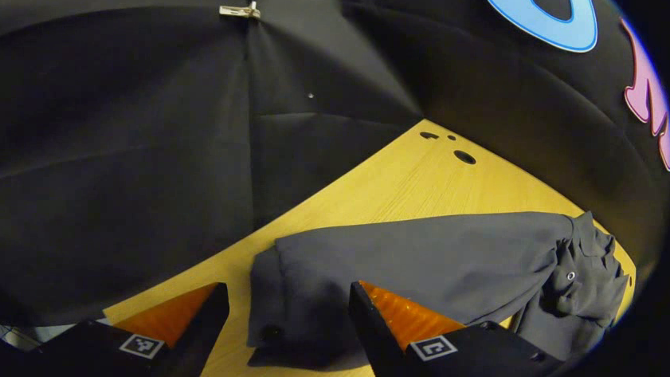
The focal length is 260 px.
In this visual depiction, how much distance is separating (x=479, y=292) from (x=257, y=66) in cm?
60.6

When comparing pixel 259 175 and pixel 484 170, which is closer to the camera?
pixel 484 170

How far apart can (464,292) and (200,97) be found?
56.8 centimetres

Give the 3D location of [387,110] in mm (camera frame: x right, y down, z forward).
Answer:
(141, -224, 621)

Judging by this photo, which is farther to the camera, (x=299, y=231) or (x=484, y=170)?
(x=484, y=170)

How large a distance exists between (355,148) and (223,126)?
1.143 feet

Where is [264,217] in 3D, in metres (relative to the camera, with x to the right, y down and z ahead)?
(-0.205, 0.101, 0.730)

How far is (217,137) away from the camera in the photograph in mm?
507

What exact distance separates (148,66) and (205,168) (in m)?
0.29

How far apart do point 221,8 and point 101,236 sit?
2.017 ft

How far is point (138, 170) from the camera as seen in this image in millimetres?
400

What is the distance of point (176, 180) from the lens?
18.84 inches

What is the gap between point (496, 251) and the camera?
0.28 m

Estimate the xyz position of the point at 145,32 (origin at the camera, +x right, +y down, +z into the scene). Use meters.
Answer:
(-0.313, -0.309, 0.267)

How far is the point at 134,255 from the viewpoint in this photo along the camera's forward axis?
0.46 meters

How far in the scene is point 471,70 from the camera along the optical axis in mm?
454

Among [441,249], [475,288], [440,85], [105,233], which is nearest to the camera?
[475,288]

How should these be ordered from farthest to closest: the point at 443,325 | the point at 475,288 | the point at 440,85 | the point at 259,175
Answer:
the point at 259,175, the point at 440,85, the point at 475,288, the point at 443,325

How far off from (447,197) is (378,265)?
0.643 ft

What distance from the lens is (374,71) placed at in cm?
56.0

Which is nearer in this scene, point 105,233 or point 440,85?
point 105,233

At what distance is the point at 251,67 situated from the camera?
1.579 feet

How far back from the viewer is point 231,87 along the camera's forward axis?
1.550 feet
